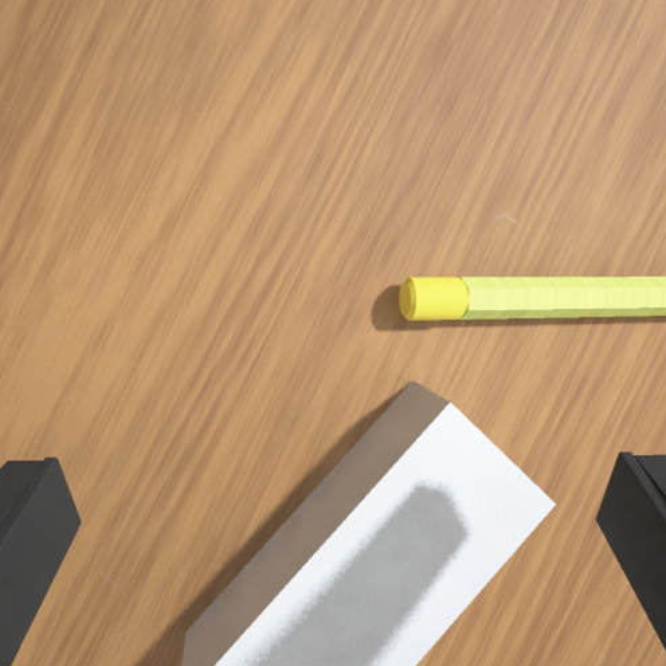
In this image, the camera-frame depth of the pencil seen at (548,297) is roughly 127 mm.
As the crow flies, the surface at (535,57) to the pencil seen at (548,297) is 60 mm.
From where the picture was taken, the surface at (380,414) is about 132 mm away.
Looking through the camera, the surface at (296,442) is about 129 mm away.
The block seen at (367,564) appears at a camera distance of 112 mm.
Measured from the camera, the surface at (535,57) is 129 mm away.
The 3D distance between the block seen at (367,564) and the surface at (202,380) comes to 55 mm.
